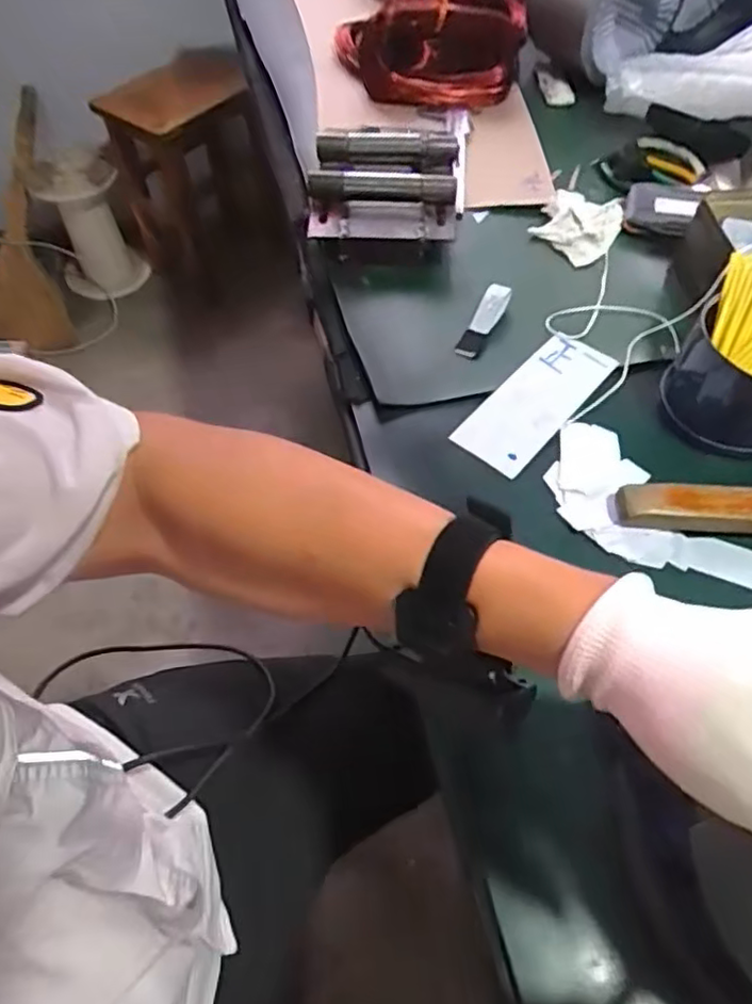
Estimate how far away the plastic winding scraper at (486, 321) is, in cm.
56.6
